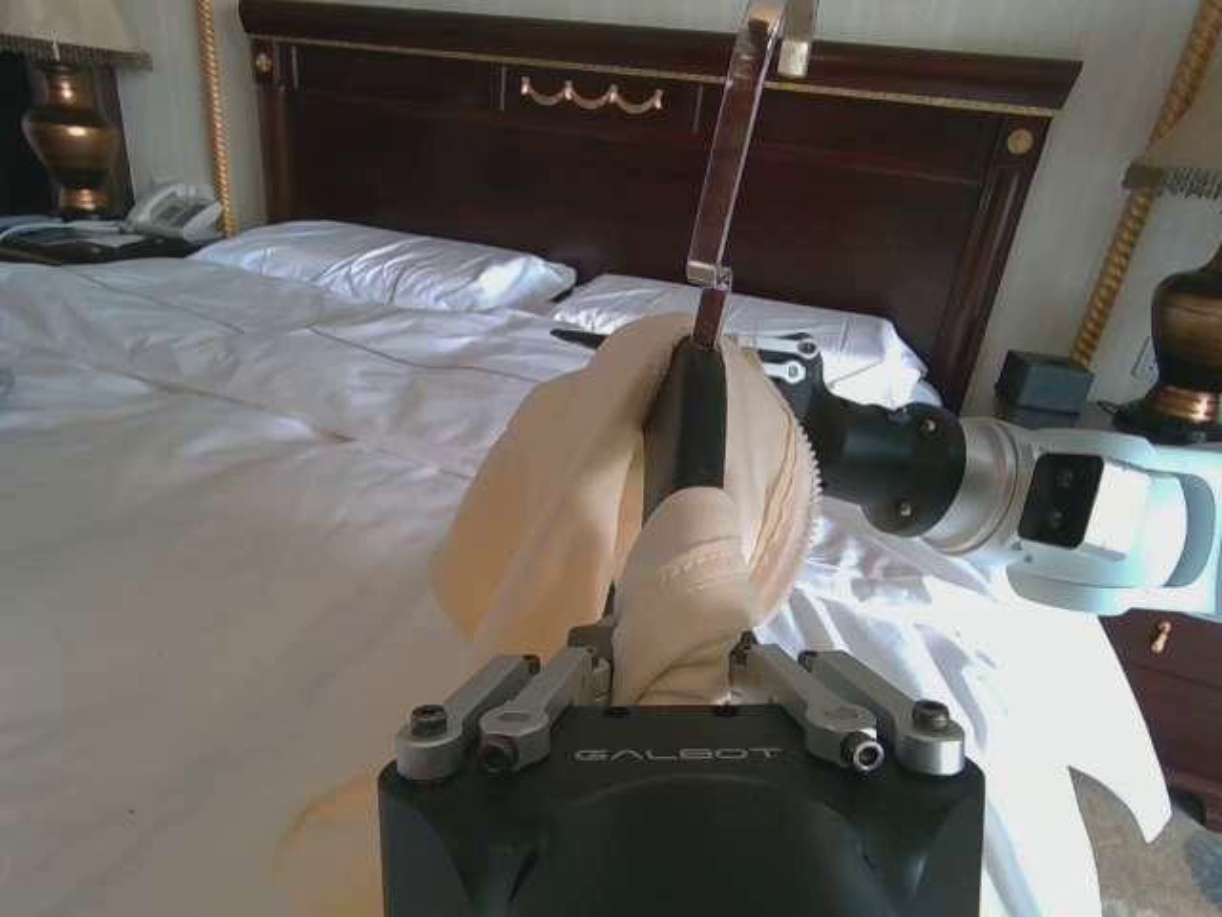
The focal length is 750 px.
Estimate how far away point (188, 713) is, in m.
0.529
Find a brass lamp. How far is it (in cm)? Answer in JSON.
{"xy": [69, 37], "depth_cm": 185.6}
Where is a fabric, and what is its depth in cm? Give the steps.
Location: (358, 262)
Opposite edges: (221, 240), (557, 294)
Size in the image = √((557 − 221)² + (294 − 240)²) = 340 px
Actual size ≈ 80.1 cm
Distance = focal length × actual size / size in the image = 750 × 80.1 / 340 = 176.7 cm
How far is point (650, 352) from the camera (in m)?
0.266
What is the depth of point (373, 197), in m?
2.011
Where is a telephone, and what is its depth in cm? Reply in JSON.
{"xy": [180, 211], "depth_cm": 203.2}
